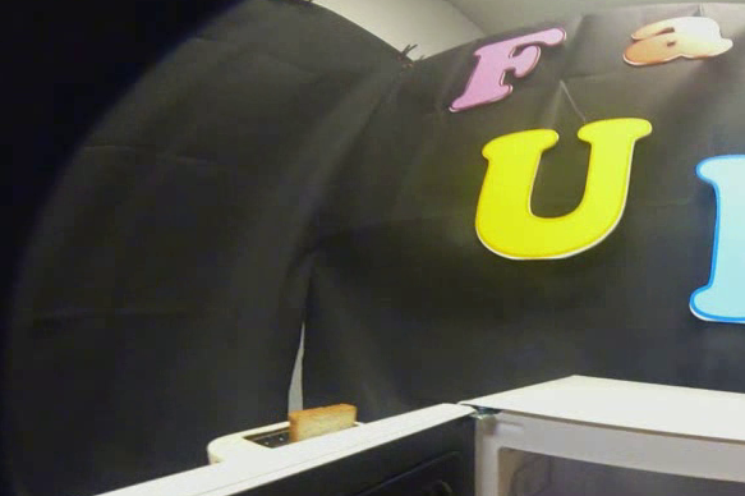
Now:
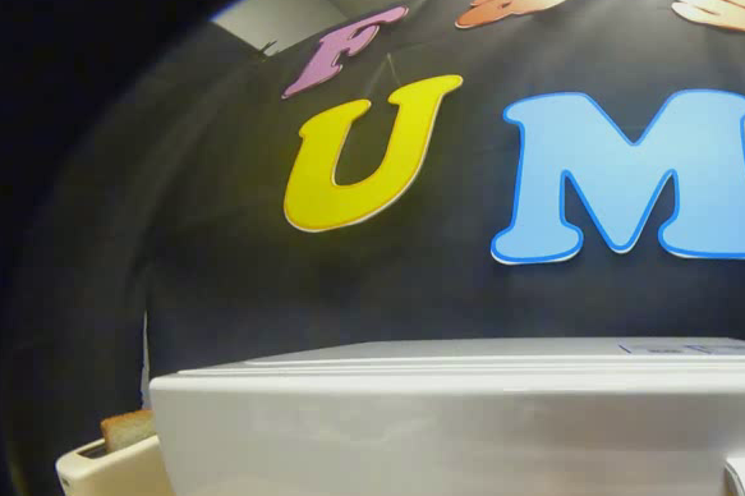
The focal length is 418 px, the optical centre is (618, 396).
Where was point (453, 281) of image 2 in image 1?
[652, 327]
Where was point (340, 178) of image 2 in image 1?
[537, 209]
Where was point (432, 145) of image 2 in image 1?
[630, 191]
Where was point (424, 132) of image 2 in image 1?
[622, 177]
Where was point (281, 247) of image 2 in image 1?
[463, 264]
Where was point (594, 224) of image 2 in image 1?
out of view
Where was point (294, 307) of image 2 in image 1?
[484, 326]
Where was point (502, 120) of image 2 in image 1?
[695, 176]
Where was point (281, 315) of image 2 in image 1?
[468, 331]
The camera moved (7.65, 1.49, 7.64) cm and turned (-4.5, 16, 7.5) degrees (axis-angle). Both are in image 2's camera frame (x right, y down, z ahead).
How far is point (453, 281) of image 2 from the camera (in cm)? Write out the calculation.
Same point in image 1: (652, 327)
Lens distortion: too large to triangulate
Estimated depth ~ 47.3 cm
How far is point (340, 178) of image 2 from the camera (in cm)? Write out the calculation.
Same point in image 1: (537, 209)
Lens distortion: too large to triangulate
Estimated depth ~ 43.3 cm
